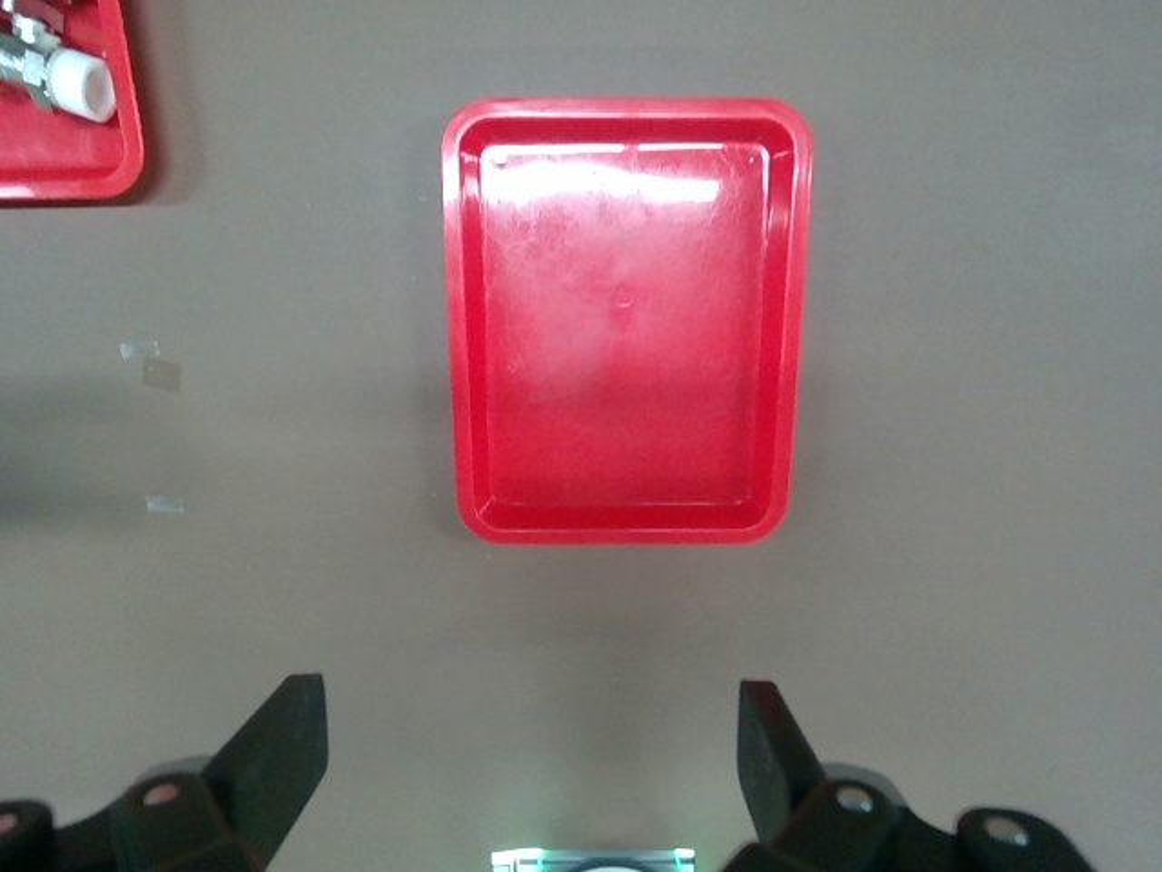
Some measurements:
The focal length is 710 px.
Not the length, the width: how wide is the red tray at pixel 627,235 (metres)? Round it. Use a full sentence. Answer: In reality, the red tray at pixel 627,235 is 0.26 metres wide.
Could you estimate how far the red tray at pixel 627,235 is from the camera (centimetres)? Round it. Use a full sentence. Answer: The camera sees the red tray at pixel 627,235 at a depth of 54 centimetres.
